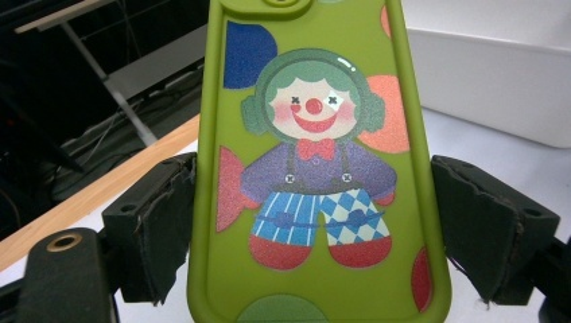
Between the spot at (392, 216) and the spot at (109, 54), the lens is nearest to the spot at (392, 216).
From where the picture was taken, the spot at (61, 131) is about 1805 mm away.
The image puts the spot at (260, 206) at a depth of 83 mm.
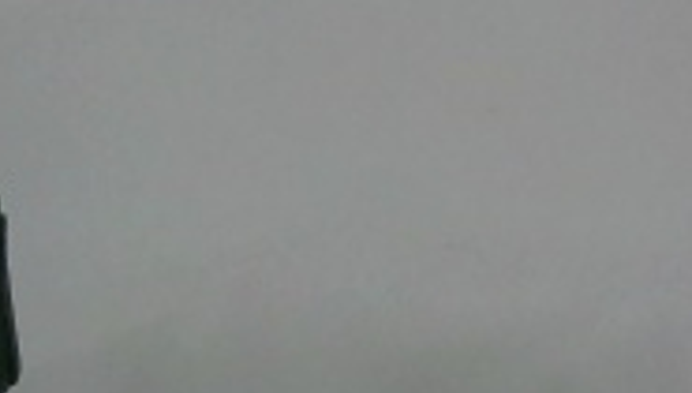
From where the picture was taken, the spot at (9, 20) is about 224 mm away.
The image puts the spot at (301, 132) at a depth of 199 mm.
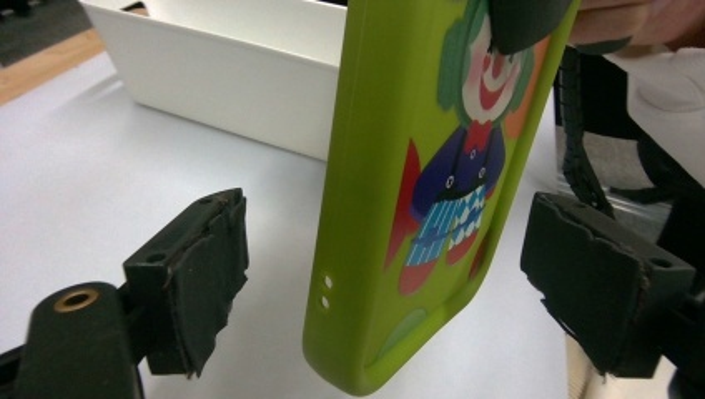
From where the picture was taken, the spot at (353, 22) is about 54 mm away.
The image puts the spot at (128, 95) at a depth of 356 mm.
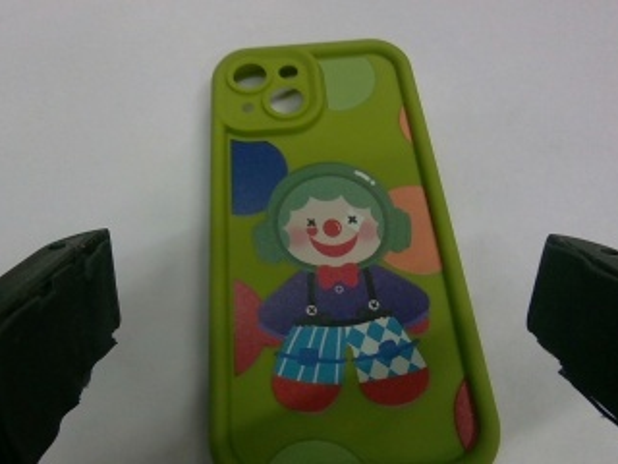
From where the picture was taken, the spot at (286, 439) is about 109 mm away.
The image puts the spot at (375, 227) at a depth of 133 mm.
